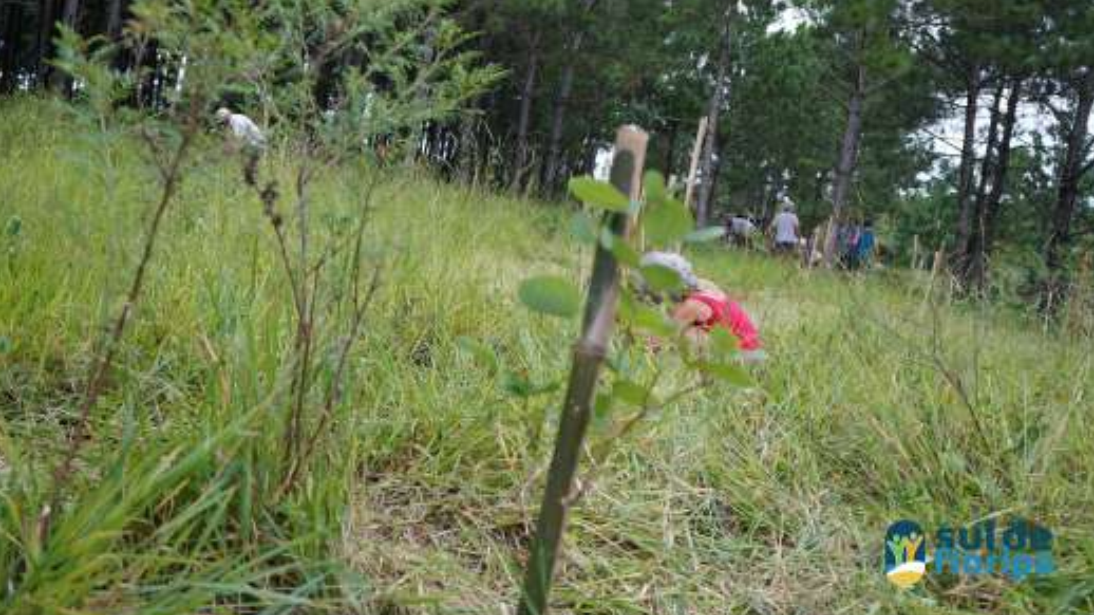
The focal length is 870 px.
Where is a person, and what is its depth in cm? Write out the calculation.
Position in the image: (706, 307)
Opposite edges: (649, 252), (763, 358)
Span in the image = √((763 − 649)² + (358 − 252)²) = 156 px
Actual span ≈ 84.1 cm
Depth = focal length × actual span / span in the image = 870 × 84.1 / 156 = 469.0 cm
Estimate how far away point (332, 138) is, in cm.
232.7
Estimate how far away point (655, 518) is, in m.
2.759
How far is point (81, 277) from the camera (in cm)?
312.4
